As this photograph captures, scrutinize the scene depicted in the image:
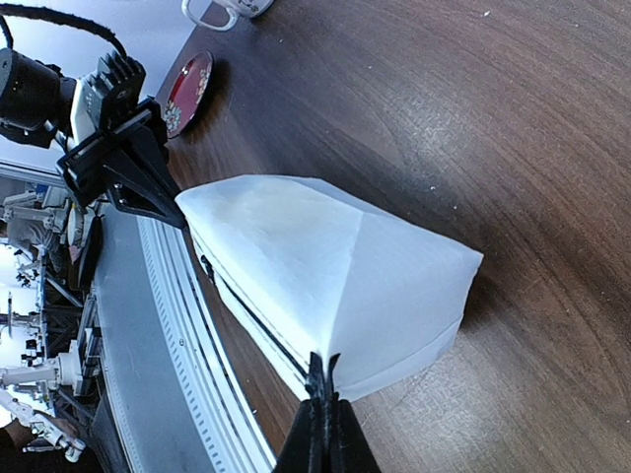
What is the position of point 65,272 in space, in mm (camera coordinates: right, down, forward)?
(-2553, 381, 2668)

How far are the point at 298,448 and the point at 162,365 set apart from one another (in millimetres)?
478

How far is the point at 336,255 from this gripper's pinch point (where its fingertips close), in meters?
0.06

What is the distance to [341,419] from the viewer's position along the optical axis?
3.03 inches

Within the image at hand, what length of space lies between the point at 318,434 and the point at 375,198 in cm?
19.9

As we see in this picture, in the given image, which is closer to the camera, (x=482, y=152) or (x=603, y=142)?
(x=603, y=142)

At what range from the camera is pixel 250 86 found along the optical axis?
1.276 feet

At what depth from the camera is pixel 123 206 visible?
0.24 metres

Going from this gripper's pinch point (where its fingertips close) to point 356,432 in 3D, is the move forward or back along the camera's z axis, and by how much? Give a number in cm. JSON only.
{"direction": "back", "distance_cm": 2.1}

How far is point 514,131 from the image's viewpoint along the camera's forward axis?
0.609ft

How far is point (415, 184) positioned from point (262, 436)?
11.01 inches

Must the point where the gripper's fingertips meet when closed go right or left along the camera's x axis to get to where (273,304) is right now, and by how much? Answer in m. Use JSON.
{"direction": "left", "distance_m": 0.018}

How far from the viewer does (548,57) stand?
0.555 feet

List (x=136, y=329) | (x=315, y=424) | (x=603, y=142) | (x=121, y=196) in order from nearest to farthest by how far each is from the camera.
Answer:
1. (x=315, y=424)
2. (x=603, y=142)
3. (x=121, y=196)
4. (x=136, y=329)

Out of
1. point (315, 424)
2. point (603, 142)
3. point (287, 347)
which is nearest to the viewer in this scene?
point (315, 424)

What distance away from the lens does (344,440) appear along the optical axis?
6.8 centimetres

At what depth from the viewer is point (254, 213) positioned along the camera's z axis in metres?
0.17

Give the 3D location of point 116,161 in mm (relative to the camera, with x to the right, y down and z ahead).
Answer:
(-149, -54, 211)

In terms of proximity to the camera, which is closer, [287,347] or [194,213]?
[287,347]

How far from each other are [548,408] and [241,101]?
440mm

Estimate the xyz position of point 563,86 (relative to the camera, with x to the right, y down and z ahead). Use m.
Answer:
(0.158, -0.096, 0.163)

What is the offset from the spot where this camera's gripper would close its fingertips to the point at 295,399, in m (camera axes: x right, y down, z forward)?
(-0.024, 0.093, 0.183)

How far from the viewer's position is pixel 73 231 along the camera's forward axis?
2.695 feet

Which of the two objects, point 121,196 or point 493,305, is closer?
point 493,305

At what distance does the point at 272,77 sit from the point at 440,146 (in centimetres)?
23.4

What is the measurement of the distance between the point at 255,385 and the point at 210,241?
209mm

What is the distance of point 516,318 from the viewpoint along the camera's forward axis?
6.79 inches
